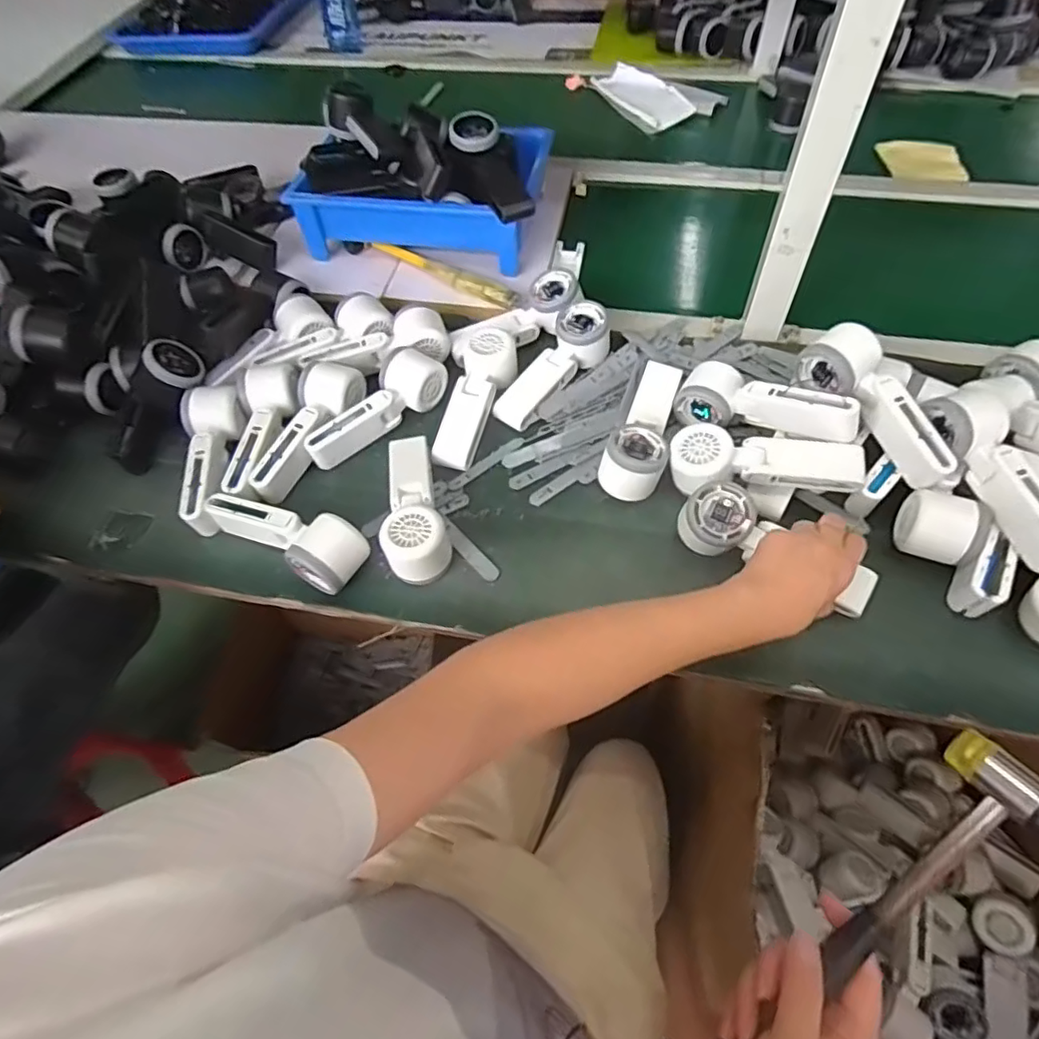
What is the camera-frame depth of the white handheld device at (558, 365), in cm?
65.4
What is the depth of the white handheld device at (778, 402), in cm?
58.9
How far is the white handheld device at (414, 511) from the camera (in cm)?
57.6
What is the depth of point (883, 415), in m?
0.528
